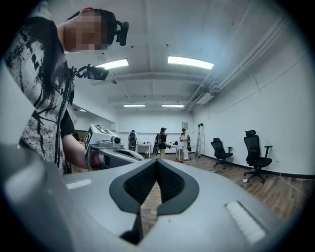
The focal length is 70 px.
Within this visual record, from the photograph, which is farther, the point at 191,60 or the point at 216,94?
the point at 216,94

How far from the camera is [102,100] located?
137.98 inches

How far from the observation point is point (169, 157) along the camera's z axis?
3.623m

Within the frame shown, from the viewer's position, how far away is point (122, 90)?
10.705 ft

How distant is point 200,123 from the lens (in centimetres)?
406.4

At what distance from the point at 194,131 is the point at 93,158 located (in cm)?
532.4

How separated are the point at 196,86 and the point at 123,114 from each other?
4.660m

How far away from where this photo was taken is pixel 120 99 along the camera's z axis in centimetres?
409.7

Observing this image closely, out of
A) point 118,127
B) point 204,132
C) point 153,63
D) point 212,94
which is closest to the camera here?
point 153,63

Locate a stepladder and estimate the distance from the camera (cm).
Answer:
(199, 140), 378.0 cm

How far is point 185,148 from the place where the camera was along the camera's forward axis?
330.5cm

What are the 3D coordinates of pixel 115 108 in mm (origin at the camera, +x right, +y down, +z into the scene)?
(-2849, -997, 4822)

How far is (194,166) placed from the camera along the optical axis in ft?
7.631

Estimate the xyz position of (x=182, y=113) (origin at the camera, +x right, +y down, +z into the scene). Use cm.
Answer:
(183.1, -64.2, 497.4)

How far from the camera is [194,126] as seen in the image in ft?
15.499

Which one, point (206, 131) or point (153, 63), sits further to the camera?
point (206, 131)

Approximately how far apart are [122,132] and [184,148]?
151.66 inches

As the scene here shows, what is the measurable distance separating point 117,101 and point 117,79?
5.667 feet
